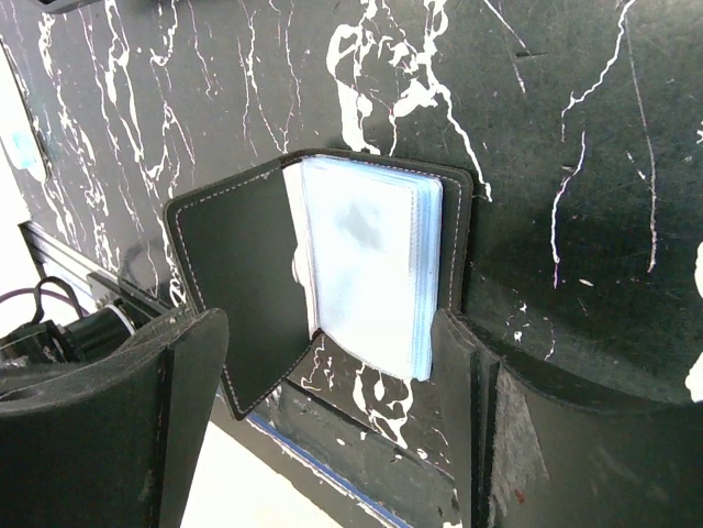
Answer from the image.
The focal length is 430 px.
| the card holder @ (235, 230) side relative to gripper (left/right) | left |
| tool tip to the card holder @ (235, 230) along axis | 4 centimeters |
